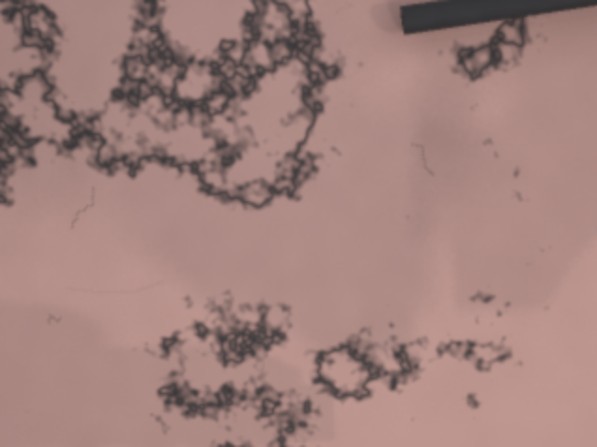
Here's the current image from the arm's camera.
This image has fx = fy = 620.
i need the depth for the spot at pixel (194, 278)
Approximately 14.7 centimetres
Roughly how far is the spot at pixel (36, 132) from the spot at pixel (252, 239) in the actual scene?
Approximately 5.2 centimetres
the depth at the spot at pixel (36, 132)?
Approximately 14.8 centimetres
